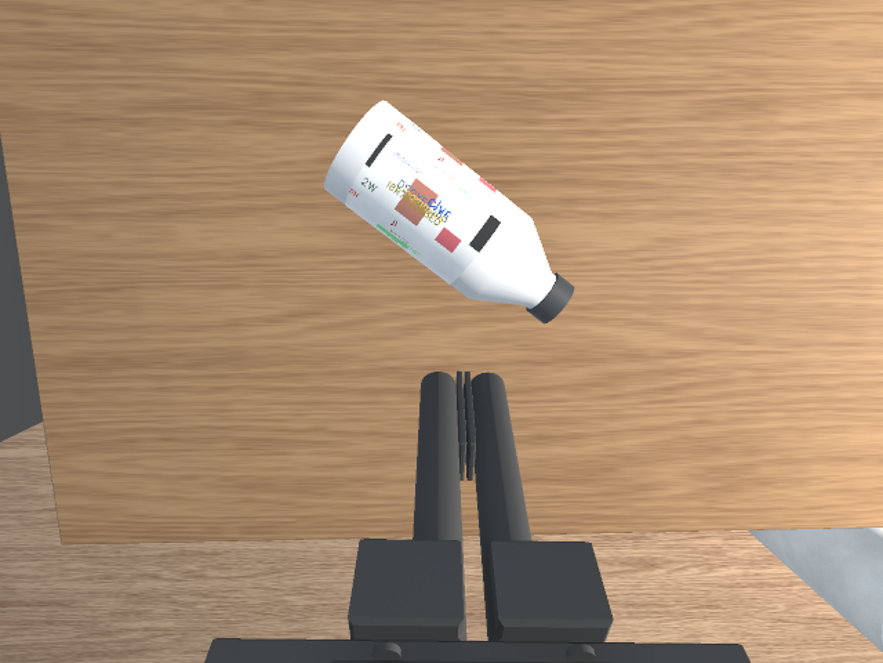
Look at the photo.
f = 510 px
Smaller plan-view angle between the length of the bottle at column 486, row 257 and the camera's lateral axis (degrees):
37
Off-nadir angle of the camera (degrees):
11
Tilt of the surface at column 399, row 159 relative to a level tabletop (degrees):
14
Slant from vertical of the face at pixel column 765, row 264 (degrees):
90
